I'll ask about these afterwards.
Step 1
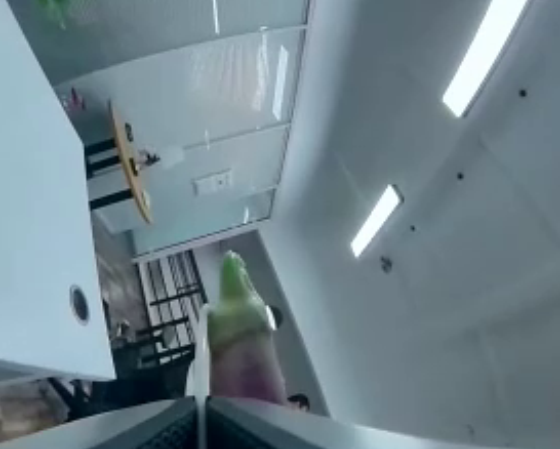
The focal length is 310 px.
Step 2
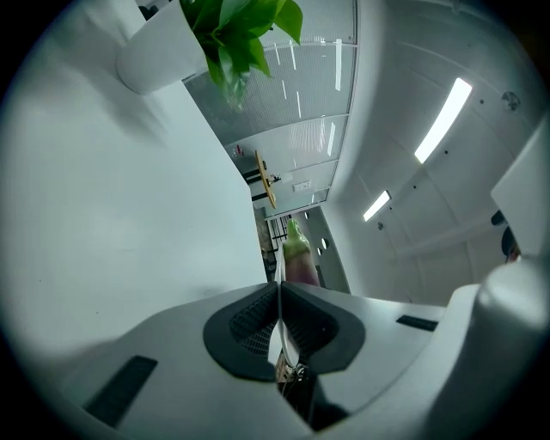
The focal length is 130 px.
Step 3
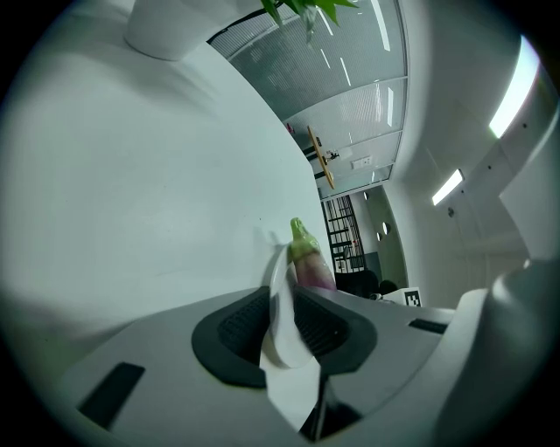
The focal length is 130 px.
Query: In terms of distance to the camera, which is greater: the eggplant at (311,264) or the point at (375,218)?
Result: point at (375,218)
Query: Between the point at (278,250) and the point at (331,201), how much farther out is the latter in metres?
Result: 4.09
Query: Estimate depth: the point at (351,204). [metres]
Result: 3.93
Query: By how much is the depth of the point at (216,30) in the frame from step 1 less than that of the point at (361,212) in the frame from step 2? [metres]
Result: 1.50
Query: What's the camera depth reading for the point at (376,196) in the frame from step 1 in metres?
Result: 3.84
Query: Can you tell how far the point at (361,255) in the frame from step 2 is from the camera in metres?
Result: 3.50
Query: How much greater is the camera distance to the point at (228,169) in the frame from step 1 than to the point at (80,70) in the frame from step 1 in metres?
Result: 1.62
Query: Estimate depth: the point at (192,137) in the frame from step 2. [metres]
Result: 0.19
